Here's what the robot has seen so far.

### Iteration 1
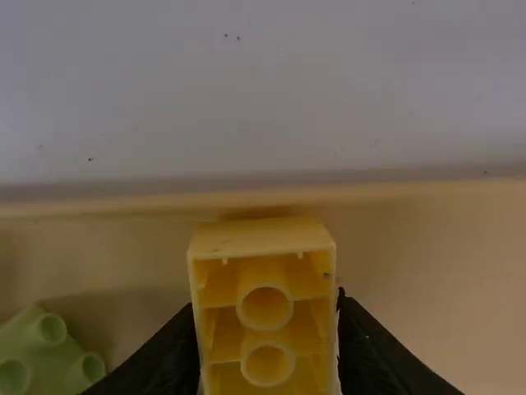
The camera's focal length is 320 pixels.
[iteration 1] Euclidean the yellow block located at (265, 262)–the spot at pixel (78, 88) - 6.5 centimetres

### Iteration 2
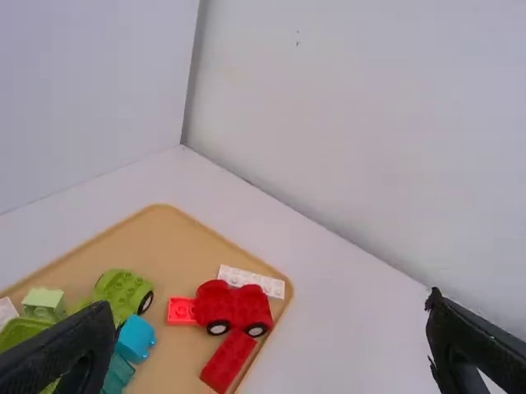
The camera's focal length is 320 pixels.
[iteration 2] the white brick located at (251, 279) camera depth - 45.3 centimetres

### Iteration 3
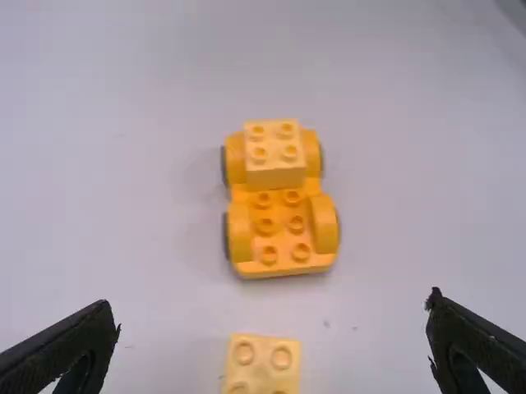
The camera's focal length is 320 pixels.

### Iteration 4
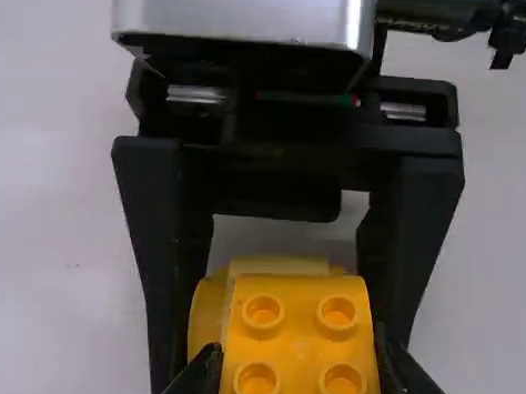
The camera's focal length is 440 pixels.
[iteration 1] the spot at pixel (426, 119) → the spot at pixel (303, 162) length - 3.8 centimetres
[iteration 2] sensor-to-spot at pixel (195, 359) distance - 35.1 centimetres
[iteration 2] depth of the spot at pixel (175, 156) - 66.7 centimetres
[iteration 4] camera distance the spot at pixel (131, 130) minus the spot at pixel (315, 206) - 10.9 centimetres
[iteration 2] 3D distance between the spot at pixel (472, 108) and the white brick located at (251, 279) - 39.9 centimetres
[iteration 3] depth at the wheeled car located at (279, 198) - 17.8 centimetres
